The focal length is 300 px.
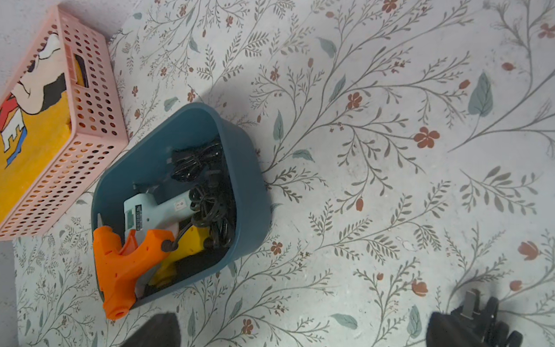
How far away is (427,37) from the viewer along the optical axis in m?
0.249

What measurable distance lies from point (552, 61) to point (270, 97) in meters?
0.255

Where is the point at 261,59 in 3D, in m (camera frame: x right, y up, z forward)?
(-0.018, 0.131, 0.358)

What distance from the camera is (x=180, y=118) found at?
33.9 cm

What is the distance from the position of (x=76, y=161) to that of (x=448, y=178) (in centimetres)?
51.7

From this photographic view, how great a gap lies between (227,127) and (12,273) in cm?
78.2

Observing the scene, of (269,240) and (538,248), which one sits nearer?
(538,248)

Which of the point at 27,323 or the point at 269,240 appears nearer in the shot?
the point at 269,240

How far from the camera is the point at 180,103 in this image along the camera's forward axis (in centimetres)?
44.0

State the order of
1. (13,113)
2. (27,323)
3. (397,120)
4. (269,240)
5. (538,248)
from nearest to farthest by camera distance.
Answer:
(538,248), (397,120), (269,240), (13,113), (27,323)

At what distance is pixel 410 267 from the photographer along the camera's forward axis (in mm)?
242

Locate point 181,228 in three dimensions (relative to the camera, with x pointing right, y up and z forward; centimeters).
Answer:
(-11.2, -6.1, 36.5)

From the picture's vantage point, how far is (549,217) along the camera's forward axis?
0.192m

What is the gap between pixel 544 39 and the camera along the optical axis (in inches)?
7.89

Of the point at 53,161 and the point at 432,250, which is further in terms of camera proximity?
the point at 53,161

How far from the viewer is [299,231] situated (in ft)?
1.004

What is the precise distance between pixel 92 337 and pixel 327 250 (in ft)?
1.457

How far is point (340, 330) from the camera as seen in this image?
273 millimetres

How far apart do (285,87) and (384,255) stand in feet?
0.644

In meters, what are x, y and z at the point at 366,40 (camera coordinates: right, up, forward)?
(0.089, 0.124, 0.282)

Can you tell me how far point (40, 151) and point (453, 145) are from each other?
57.1 centimetres

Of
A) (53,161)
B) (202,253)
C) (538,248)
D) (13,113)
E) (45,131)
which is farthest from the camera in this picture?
(13,113)

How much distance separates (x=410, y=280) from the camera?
0.241 metres
